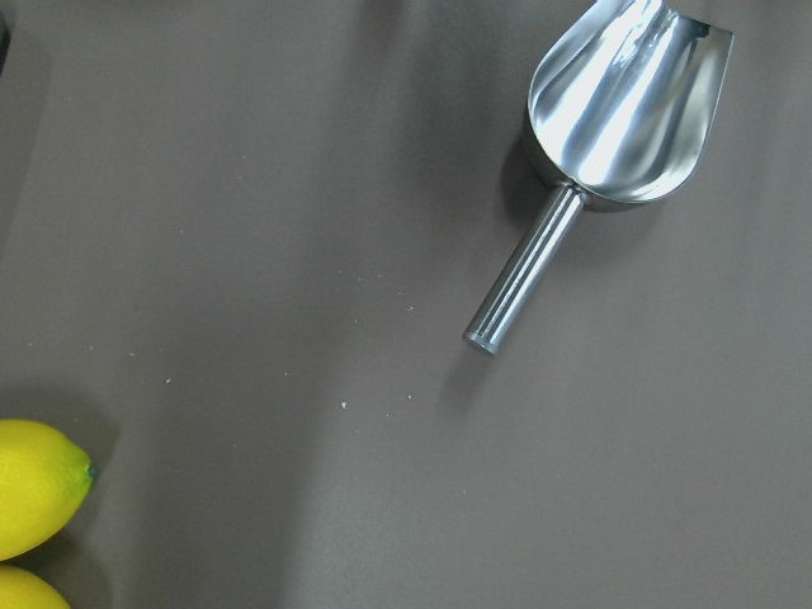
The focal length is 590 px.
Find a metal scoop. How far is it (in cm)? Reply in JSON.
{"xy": [622, 114], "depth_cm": 31.6}
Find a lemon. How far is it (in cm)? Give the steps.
Position in the image: (32, 489)
Edges: (47, 425), (47, 539)
Size in pixels = 539 - 425 = 114 px
True size ≈ 5.5 cm
Distance from the camera = focal length × true size / size in pixels = 590 × 5.5 / 114 = 28.5 cm
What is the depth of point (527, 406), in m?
0.335
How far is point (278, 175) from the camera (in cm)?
33.3
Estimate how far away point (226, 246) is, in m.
0.330
